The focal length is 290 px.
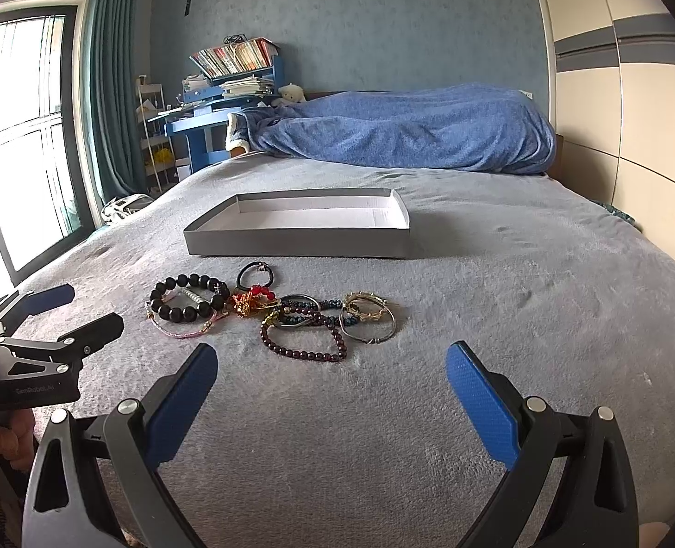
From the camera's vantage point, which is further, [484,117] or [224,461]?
[484,117]

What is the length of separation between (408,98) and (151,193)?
193.6 cm

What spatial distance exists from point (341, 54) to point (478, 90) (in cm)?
100.4

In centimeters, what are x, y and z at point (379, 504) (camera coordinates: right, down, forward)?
(2.2, 11.5, 10.6)

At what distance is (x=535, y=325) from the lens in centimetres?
21.2

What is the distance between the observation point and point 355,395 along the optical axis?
0.555 feet

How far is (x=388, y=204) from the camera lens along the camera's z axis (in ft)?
1.576

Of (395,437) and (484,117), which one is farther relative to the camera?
(484,117)

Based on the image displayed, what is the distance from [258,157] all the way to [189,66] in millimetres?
1523

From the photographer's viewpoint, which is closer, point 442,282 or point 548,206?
point 442,282

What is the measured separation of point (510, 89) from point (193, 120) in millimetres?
1793

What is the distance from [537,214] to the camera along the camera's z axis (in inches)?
19.00

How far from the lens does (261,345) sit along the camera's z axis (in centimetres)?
21.3

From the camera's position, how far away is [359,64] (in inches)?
59.16

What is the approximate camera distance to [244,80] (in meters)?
1.174

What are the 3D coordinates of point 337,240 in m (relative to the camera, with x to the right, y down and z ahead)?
(0.000, -0.038, 0.325)

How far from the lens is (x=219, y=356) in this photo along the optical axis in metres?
0.199
